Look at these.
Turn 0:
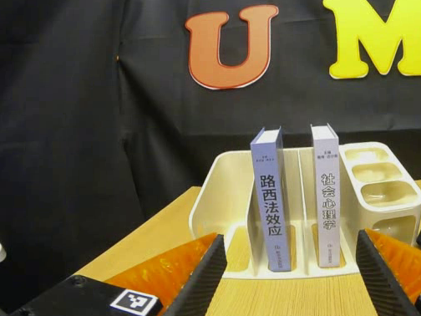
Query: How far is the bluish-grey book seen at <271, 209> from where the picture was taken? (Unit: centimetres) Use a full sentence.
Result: In camera coordinates, the bluish-grey book seen at <271, 209> has a depth of 34 centimetres.
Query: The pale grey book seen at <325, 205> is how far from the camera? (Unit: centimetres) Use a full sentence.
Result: The camera depth at the pale grey book seen at <325, 205> is 32 centimetres.
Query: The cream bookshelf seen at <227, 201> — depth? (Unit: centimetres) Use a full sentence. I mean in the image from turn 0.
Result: Relative to the camera, the cream bookshelf seen at <227, 201> sits at a depth of 53 centimetres.
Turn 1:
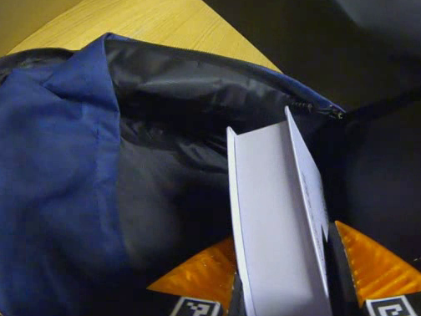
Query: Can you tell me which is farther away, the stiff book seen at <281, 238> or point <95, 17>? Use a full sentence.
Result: Between point <95, 17> and the stiff book seen at <281, 238>, the one that lies farther from the camera is point <95, 17>.
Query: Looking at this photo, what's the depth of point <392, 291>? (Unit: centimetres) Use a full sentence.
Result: Judging by eye, point <392, 291> is 7 centimetres from the camera.
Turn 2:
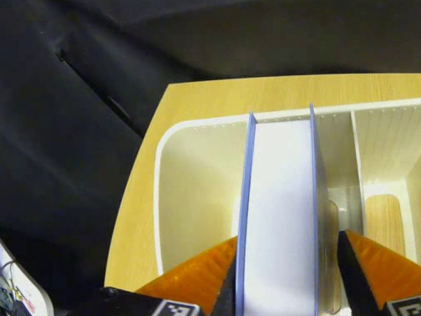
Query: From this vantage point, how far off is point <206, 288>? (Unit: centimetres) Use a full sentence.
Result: From the viewpoint of this photo, point <206, 288> is 10 centimetres away.
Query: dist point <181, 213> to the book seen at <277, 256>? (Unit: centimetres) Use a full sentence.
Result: The 3D distance between point <181, 213> and the book seen at <277, 256> comes to 14 centimetres.
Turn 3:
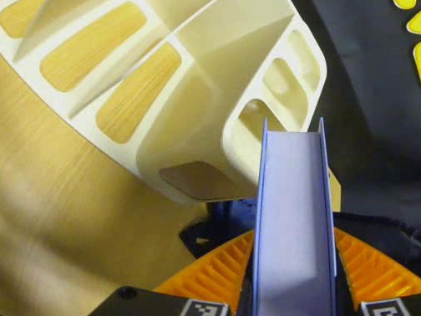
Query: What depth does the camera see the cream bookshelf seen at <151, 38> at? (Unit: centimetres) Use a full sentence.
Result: The photo places the cream bookshelf seen at <151, 38> at a depth of 33 centimetres.
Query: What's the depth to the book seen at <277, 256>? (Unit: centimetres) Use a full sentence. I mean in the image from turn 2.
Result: The book seen at <277, 256> sits 11 centimetres from the camera.
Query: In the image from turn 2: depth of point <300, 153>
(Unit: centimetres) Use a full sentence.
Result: The range from the camera to point <300, 153> is 13 centimetres.
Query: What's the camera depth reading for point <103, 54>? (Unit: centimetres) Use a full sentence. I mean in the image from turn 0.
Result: The photo places point <103, 54> at a depth of 78 centimetres.
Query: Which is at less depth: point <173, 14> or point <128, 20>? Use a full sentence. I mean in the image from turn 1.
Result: Between point <173, 14> and point <128, 20>, the one more in the foreground is point <128, 20>.
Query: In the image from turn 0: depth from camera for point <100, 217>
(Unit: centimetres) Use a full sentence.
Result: Point <100, 217> has a depth from the camera of 82 centimetres.
